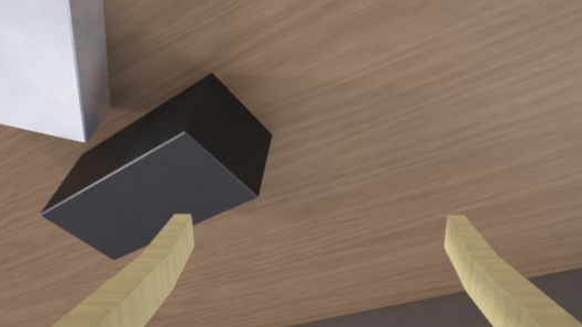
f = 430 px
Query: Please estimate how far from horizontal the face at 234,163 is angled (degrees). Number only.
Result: 90
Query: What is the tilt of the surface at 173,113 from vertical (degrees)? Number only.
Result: 0
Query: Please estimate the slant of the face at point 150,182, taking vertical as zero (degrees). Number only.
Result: 90
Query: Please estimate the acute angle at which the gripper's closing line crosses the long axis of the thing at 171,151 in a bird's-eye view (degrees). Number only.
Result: 35
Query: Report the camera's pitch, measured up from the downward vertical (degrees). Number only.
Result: 46
